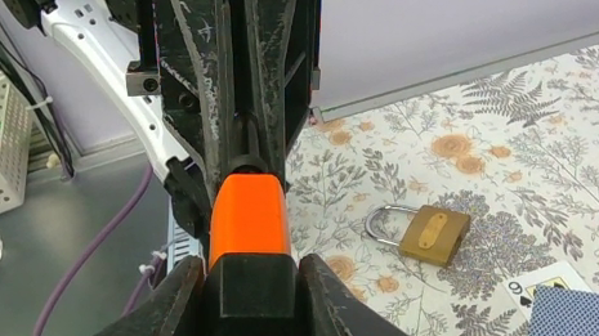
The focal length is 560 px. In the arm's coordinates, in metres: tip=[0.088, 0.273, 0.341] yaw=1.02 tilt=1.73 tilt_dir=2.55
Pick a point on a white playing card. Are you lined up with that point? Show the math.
White playing card: pixel (555, 274)
Where the gripper would land if it went straight down: (252, 265)
Gap right in the picture ≈ 0.179 m
Gap up in the picture ≈ 0.232 m
Picture right, in the arm's axes = (cos(yaw), sin(yaw)) = (cos(1.02), sin(1.02)) = (0.523, 0.852)
Picture up, in the arm's axes = (-sin(yaw), cos(yaw)) = (-0.852, 0.523)
Move = gap right * picture right + gap up * picture up = 0.179 * (0.523, 0.852) + 0.232 * (-0.852, 0.523) = (-0.104, 0.274) m
Target = tip + move = (0.088, 0.273) + (-0.104, 0.274) = (-0.016, 0.547) m
Distance to move = sqrt((-0.104)^2 + 0.274^2) = 0.293 m
Lined up (within 0.02 m)? 0.293 >= 0.02, so no
